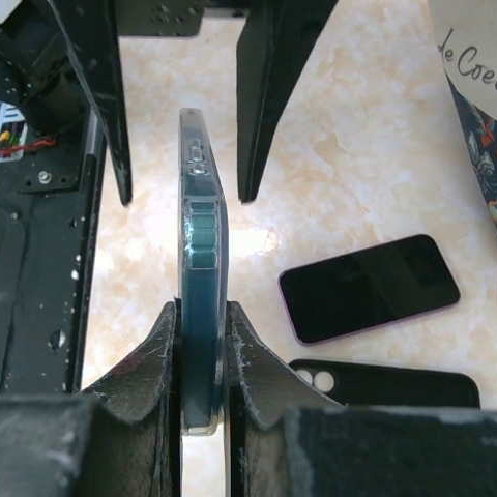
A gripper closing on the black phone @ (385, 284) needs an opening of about 6.7 cm.
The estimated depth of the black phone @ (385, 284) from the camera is 39.1 cm.
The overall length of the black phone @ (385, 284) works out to 14.4 cm.
